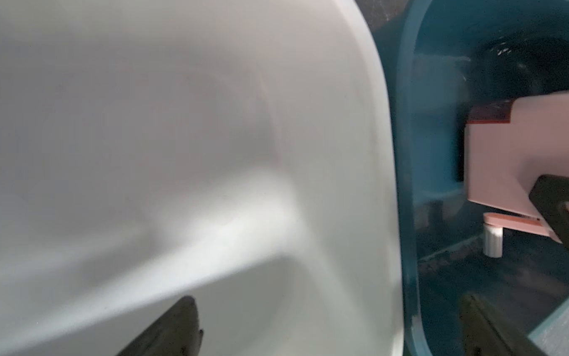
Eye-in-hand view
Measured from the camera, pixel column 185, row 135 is 12.2 cm away.
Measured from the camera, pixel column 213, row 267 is 13.3 cm away.
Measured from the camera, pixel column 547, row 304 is 14.3 cm away.
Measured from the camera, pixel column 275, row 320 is 14.9 cm away.
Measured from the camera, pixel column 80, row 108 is 10.9 cm away.
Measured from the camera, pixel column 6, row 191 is 10.5 cm away.
